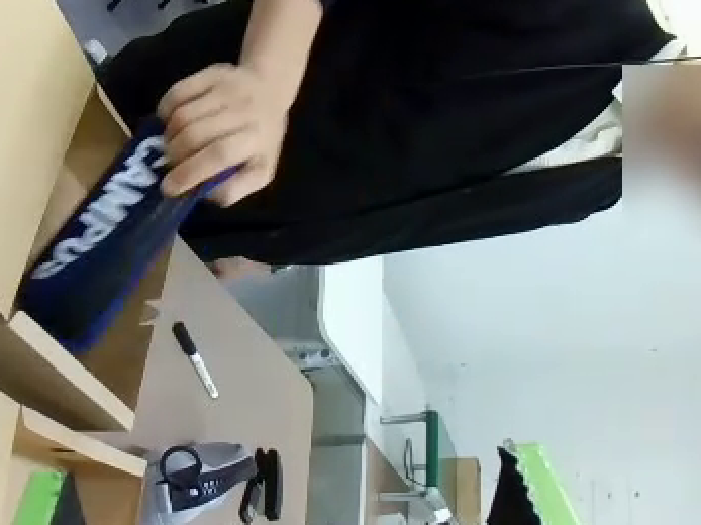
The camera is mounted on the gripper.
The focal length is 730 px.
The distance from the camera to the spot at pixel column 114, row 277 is 21.4 in.
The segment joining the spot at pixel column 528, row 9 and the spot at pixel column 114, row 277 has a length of 20.5 in.
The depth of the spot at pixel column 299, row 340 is 63.3 in.
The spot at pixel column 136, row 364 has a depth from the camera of 26.1 in.
